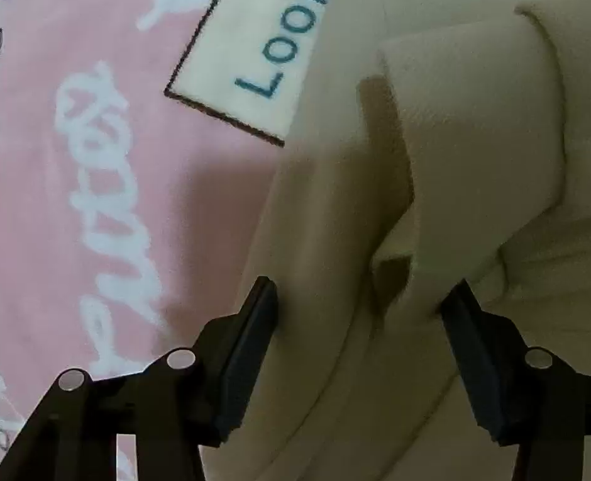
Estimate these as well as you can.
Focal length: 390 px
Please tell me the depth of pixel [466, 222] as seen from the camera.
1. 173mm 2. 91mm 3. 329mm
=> 2. 91mm
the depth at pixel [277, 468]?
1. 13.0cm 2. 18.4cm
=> 1. 13.0cm
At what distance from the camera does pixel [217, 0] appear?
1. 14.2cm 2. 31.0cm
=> 1. 14.2cm
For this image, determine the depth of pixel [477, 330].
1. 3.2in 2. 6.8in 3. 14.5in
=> 1. 3.2in
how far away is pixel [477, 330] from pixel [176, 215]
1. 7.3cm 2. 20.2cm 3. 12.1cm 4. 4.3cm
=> 3. 12.1cm
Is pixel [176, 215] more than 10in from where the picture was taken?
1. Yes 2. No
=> 2. No
